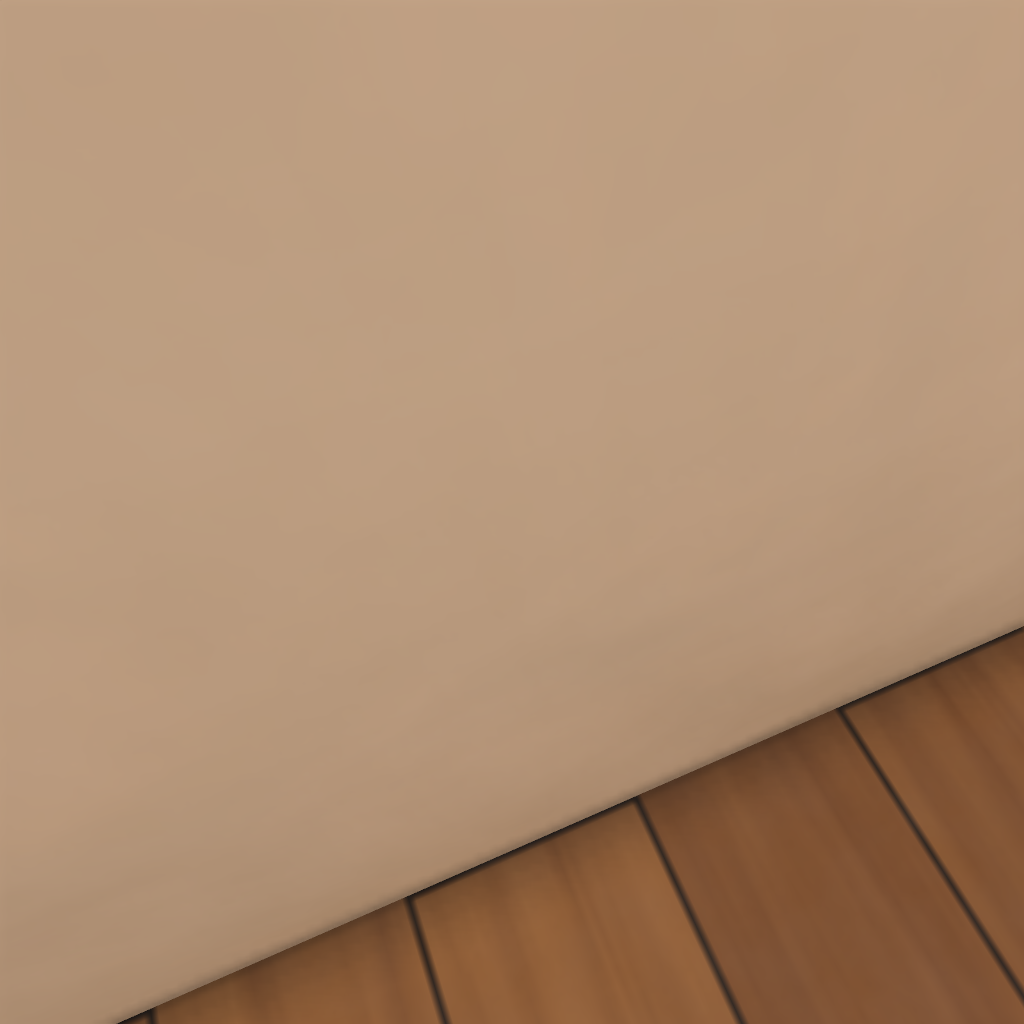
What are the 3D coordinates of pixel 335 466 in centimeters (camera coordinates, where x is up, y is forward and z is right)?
(0.7, 11.4, -2.6)

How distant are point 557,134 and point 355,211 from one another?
0.02m

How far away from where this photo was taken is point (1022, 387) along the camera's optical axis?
0.625 ft

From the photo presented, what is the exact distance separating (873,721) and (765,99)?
500mm

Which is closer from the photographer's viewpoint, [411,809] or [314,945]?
[411,809]

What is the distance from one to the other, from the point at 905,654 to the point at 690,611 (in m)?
0.28

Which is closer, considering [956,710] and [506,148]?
[506,148]

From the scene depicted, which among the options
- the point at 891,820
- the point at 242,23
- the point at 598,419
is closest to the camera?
the point at 242,23

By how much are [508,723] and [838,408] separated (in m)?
0.15

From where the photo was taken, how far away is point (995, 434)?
210 millimetres

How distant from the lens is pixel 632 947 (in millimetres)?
440

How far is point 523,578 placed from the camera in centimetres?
16.9

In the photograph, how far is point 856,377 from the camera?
0.503 ft

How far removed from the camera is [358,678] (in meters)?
0.18

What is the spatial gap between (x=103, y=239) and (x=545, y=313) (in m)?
0.05

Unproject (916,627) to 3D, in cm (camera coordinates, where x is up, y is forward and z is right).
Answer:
(-5.8, 39.1, 20.5)

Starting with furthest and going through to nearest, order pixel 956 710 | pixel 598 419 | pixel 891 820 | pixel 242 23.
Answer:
pixel 956 710 > pixel 891 820 > pixel 598 419 > pixel 242 23

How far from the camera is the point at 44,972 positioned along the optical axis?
0.28 m

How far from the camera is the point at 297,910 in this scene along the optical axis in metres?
0.36

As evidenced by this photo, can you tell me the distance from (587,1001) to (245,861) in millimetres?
258

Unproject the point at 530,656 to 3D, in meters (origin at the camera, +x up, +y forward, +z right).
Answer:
(-0.039, 0.210, 0.005)

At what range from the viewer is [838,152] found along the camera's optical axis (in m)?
0.10

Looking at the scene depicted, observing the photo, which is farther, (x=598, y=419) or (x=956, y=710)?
(x=956, y=710)
